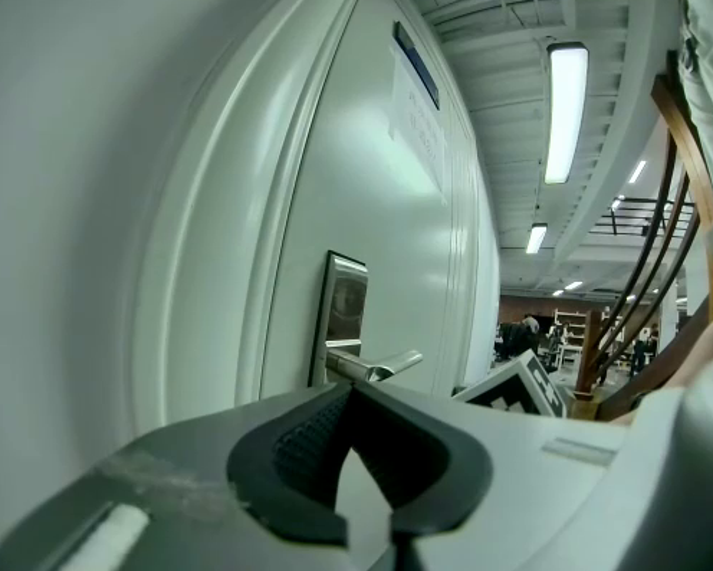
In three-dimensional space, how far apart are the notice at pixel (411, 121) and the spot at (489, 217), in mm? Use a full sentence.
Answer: Measured in 3D, the distance from the notice at pixel (411, 121) to the spot at (489, 217) is 1698 mm.
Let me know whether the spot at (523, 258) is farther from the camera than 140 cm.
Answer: Yes.
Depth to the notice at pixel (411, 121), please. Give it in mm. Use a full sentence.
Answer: In camera coordinates, the notice at pixel (411, 121) has a depth of 390 mm.
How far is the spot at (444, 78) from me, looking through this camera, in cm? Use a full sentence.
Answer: The spot at (444, 78) appears at a camera distance of 62.4 cm.
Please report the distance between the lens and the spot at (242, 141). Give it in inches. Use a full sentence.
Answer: In this image, the depth of the spot at (242, 141) is roughly 5.1 in.
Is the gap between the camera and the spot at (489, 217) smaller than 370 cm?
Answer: Yes.
